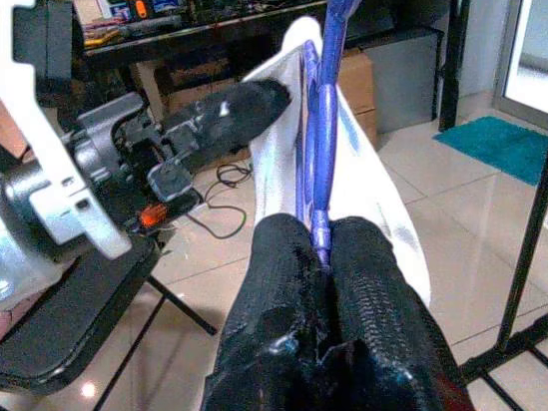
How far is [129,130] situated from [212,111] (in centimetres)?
3.7

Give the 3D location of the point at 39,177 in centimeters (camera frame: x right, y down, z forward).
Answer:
(-9.8, -1.2, 17.1)

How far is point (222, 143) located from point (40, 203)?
0.262 feet

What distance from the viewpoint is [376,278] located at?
2.74 inches

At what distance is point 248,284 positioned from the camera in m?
0.071

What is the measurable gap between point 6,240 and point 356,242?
0.144m

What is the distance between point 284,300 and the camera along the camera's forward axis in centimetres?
6.4

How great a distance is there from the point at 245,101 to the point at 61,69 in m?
0.076

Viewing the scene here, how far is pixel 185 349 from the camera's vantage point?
1.066m

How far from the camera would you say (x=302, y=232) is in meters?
0.083

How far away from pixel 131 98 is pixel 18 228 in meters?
0.071

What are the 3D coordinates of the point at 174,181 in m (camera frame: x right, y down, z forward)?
(-0.044, -0.011, 0.178)

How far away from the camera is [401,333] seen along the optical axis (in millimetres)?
61

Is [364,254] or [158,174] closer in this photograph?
[364,254]

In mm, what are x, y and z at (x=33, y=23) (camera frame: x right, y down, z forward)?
(-93, -71, 156)

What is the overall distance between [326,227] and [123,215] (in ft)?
0.404

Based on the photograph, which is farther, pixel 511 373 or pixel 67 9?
pixel 511 373

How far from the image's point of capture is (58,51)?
16.1 cm

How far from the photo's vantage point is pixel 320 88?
0.088 metres

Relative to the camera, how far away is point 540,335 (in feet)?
3.033

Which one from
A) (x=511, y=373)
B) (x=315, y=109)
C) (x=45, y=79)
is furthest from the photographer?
(x=511, y=373)

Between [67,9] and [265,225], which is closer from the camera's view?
[265,225]

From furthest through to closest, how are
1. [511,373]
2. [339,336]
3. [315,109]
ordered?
[511,373] → [315,109] → [339,336]
